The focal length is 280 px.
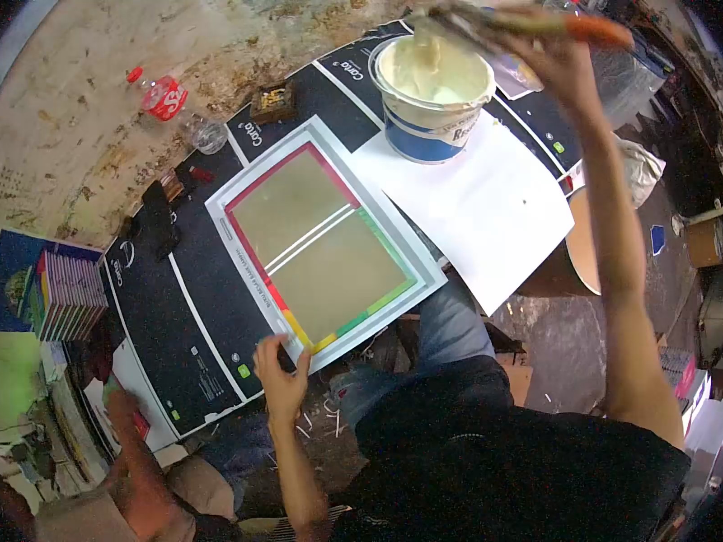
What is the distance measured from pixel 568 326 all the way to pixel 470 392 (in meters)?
1.137

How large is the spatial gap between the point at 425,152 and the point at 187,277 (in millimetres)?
584

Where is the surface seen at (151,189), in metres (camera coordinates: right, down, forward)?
(-0.604, -0.236, 0.602)

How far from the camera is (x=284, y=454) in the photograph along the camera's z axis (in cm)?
35.7

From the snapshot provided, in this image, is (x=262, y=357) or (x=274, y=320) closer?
(x=262, y=357)

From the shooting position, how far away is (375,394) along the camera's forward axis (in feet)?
1.979

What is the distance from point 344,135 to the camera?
534 millimetres

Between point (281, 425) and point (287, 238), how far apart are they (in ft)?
1.105

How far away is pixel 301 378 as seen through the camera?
397mm

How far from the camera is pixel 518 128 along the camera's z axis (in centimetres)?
49.1

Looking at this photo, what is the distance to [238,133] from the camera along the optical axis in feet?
1.888

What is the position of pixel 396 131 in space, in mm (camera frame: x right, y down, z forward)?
(65, -260, 468)

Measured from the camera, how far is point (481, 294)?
1.659 ft

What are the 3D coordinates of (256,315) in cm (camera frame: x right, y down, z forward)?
(-21.2, 9.1, 52.6)

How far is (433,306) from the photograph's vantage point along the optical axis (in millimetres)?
573

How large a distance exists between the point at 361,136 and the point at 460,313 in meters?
0.420

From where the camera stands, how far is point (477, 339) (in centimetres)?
52.8

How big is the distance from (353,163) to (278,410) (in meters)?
0.467

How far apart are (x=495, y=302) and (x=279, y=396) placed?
1.435ft
